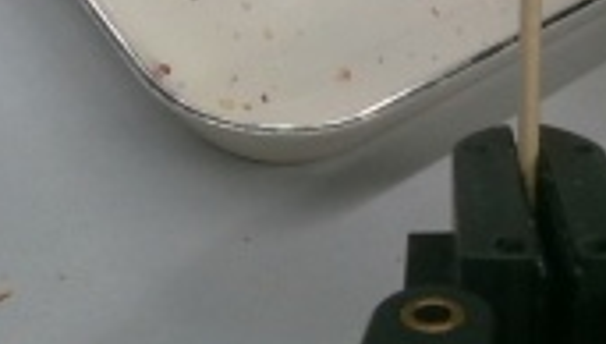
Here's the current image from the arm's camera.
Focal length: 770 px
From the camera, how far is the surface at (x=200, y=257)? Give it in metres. Roughly 0.140m from the viewpoint.
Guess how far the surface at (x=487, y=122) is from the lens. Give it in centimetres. Depth: 15.9cm.
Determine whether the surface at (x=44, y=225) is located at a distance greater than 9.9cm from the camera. Yes
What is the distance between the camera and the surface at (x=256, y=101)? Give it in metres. It's 0.157m away.
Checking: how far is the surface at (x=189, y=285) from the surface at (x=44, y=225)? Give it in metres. Close to 0.028m.
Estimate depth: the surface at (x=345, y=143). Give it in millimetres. The surface at (x=345, y=143) sits about 143mm away.
